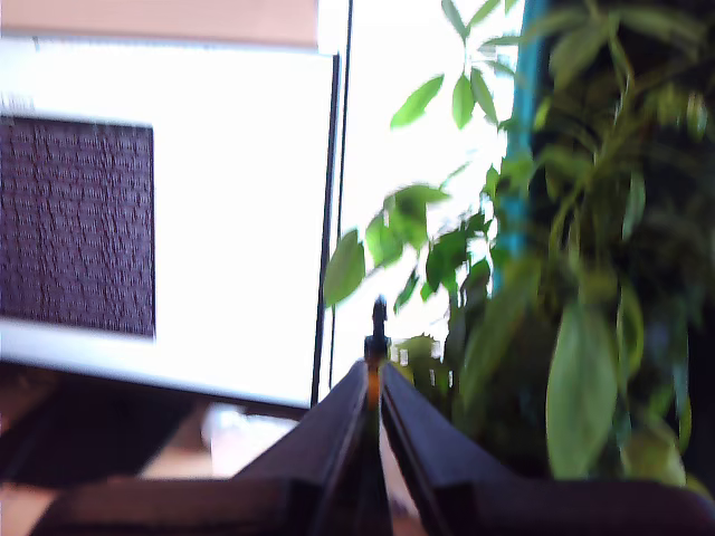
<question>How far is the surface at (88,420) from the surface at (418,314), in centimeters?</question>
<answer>around 41.2 centimeters</answer>
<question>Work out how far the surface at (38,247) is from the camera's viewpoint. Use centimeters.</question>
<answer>around 47.5 centimeters</answer>
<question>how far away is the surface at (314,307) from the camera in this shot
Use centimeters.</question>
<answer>around 44.6 centimeters</answer>
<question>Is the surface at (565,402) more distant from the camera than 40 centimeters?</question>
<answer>no</answer>
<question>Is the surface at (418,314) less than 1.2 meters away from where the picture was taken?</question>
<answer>yes</answer>
